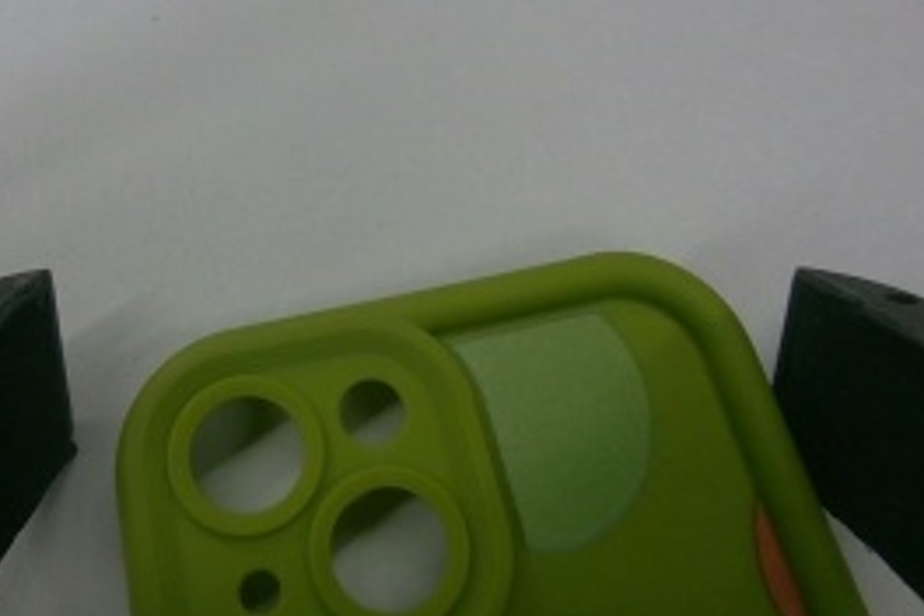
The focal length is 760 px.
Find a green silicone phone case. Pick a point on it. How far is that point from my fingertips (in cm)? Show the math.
Where the fingertips would meet: pixel (419, 296), depth ≈ 11.4 cm
Green silicone phone case: pixel (523, 411), depth ≈ 9.1 cm
Ahead = object depth - fingertip depth = 9.1 - 11.4 = -2.3 cm
Right of the fingertips ≈ 1.0 cm
Down from the fingertips ≈ 1.2 cm
Distance = √(ahead² + right² + down²) = √((-2.3)² + 1.0² + 1.2²) = 2.8 cm
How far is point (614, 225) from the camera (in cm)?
11.3
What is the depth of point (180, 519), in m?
0.08
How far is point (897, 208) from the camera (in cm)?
11.5
